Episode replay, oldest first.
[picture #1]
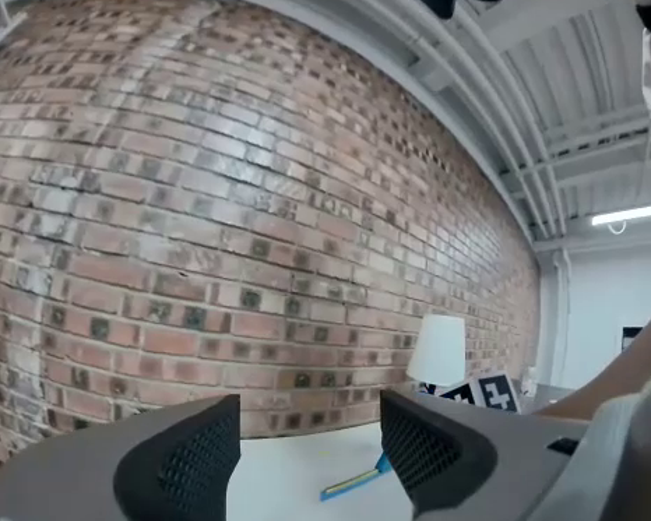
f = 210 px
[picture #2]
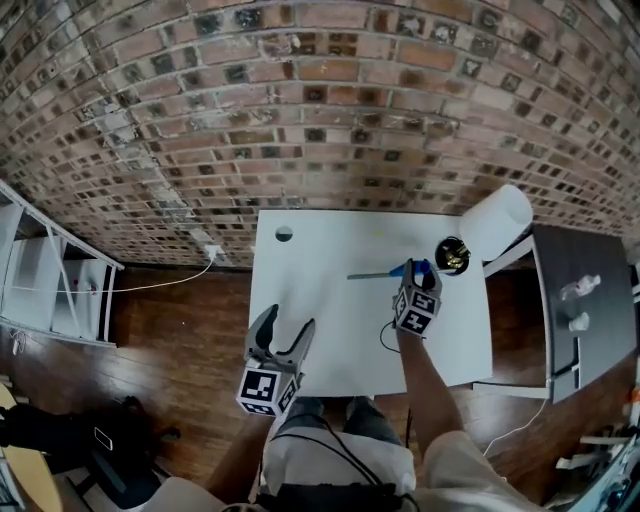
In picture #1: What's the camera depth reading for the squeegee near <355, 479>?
~30.1 centimetres
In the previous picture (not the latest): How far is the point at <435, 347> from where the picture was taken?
~47.3 centimetres
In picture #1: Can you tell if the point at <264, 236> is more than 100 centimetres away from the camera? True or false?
false
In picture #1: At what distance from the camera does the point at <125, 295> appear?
~32.7 centimetres
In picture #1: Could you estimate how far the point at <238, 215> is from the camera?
~47.8 centimetres
